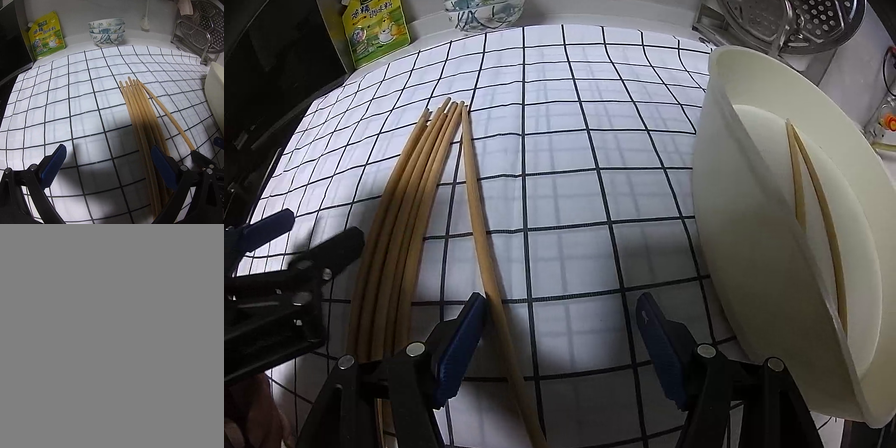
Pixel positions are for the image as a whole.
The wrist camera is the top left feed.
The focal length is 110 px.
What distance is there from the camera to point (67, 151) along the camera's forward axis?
5.06 inches

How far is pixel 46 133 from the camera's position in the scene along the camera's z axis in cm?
14.1

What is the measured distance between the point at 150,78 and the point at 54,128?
0.212 m

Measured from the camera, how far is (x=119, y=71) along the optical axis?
8.83 inches

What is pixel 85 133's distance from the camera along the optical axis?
5.69 inches

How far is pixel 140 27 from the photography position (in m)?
0.355

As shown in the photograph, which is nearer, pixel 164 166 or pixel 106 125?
pixel 164 166

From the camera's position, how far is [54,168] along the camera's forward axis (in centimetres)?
7.4

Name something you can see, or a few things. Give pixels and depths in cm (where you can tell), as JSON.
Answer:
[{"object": "perforated steel steamer plate", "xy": [212, 26]}, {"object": "yellow seasoning pouch", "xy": [47, 36], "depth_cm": 25.9}, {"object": "checked cloth", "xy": [74, 103], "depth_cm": 17.4}]

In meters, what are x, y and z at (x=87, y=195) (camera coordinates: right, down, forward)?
(-0.030, 0.102, 0.097)

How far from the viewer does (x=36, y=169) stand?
2.19 inches

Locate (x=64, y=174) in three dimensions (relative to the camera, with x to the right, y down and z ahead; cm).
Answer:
(-6.2, 8.1, 11.0)

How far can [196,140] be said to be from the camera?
13.7cm

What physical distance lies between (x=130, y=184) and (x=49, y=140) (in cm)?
12.9

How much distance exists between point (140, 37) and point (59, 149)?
52.5 centimetres

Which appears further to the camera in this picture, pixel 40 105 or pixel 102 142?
pixel 40 105

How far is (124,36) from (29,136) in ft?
1.595

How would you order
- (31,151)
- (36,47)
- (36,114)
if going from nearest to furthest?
1. (31,151)
2. (36,114)
3. (36,47)
